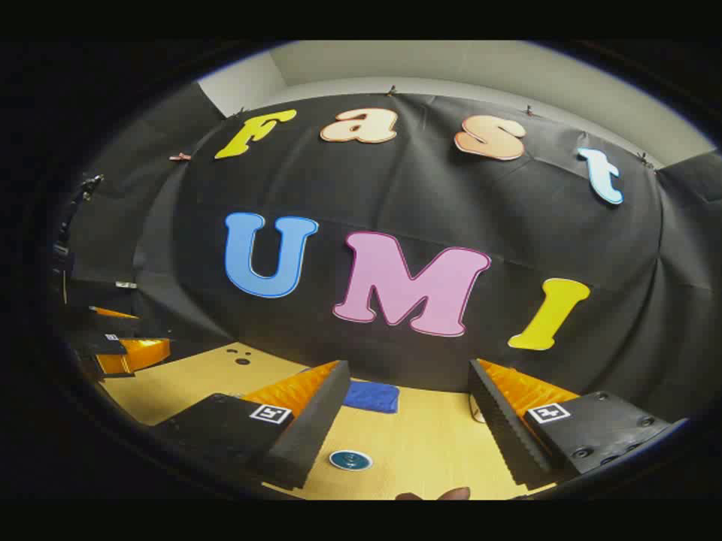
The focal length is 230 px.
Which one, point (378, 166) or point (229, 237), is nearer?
point (378, 166)

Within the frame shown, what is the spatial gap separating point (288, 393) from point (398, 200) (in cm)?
51.5

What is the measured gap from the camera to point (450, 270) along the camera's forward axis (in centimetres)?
52.9

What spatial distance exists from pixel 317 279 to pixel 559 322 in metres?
0.748

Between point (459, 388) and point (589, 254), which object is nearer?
point (589, 254)

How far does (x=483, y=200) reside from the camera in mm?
473

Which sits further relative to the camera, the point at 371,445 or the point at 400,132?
the point at 400,132

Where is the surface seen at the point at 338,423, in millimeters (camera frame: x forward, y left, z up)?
(491, 92, -474)

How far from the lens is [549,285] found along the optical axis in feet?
1.529

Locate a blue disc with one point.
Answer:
(351, 459)

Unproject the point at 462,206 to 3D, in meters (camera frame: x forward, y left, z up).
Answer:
(0.490, -0.236, 0.182)

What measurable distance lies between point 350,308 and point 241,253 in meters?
0.400

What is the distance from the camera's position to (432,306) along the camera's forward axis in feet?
1.839

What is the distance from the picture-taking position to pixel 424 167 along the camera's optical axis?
1.615ft

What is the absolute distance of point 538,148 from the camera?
38.2cm

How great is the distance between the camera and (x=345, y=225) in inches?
22.17

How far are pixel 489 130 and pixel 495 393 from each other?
65.9cm

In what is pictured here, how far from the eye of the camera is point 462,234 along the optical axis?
50.5cm
